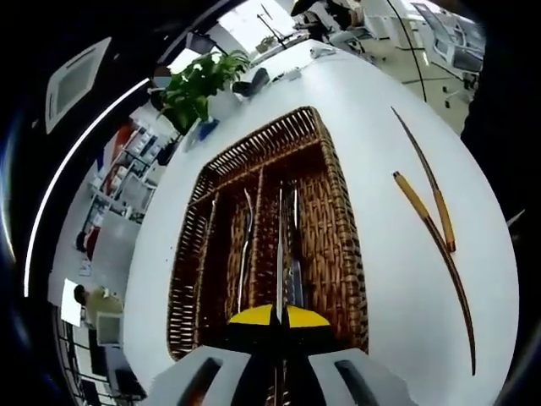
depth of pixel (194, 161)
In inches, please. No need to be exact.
Pixel (194, 161) appears at a camera distance of 23 inches.
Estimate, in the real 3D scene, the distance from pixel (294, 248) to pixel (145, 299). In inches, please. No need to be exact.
The estimated distance from pixel (145, 299) to pixel (294, 248) is 21 inches.
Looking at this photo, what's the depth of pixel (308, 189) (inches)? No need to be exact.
Along the camera's viewing axis, pixel (308, 189) is 9 inches out.
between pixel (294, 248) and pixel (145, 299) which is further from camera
Of pixel (294, 248) and pixel (145, 299), the camera is farther from pixel (145, 299).
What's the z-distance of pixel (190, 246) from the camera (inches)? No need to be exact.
The distance from the camera to pixel (190, 246) comes out to 11 inches.
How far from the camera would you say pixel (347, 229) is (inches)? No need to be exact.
In this image, the depth of pixel (347, 229) is roughly 5 inches.
